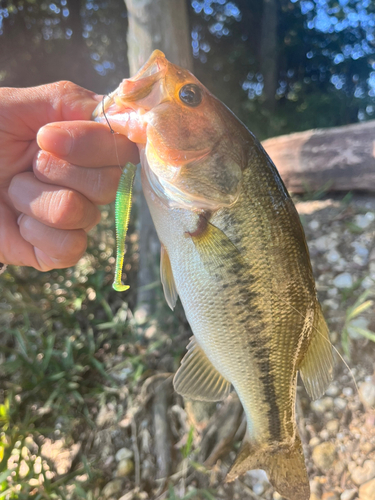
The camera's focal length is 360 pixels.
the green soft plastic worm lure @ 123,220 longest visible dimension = 68 millimetres
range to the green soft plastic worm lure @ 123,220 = 187 millimetres
